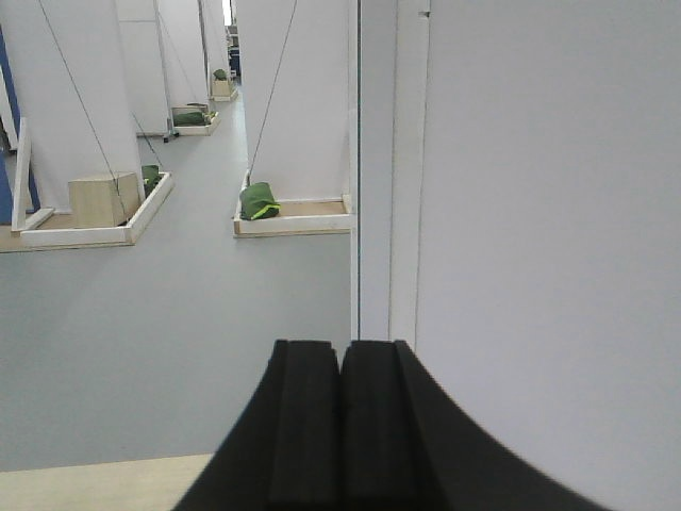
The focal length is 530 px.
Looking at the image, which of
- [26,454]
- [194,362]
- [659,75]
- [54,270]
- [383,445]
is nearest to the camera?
[383,445]

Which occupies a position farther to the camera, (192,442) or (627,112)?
(192,442)

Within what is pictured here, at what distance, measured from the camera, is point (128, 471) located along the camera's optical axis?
4.560 ft

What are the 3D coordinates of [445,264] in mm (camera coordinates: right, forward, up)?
(106, 523, -26)

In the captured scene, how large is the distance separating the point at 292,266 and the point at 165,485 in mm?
1273

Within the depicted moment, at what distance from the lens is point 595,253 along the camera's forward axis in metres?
0.514

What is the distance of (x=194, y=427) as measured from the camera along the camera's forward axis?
5.053 feet

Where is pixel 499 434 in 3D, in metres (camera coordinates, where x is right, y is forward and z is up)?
(0.181, 0.598, -0.222)

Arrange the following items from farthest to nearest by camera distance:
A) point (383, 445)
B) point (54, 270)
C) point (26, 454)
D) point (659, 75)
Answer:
point (54, 270)
point (26, 454)
point (659, 75)
point (383, 445)

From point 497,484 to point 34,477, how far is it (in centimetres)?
166.1

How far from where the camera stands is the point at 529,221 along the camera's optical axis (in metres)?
0.503

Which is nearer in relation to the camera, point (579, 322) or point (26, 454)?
point (579, 322)

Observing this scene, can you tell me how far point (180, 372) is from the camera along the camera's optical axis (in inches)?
68.94

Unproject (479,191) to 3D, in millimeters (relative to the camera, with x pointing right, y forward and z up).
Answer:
(131, 491, 44)

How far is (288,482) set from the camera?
7.2 cm

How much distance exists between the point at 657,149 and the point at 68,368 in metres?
1.835

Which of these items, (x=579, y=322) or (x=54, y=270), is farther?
(x=54, y=270)

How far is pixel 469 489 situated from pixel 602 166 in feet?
1.582

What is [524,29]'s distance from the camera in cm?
44.1

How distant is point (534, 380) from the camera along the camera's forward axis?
1.876 feet

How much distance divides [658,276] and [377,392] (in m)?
0.520

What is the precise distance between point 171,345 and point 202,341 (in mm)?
107

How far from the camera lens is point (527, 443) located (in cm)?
60.5
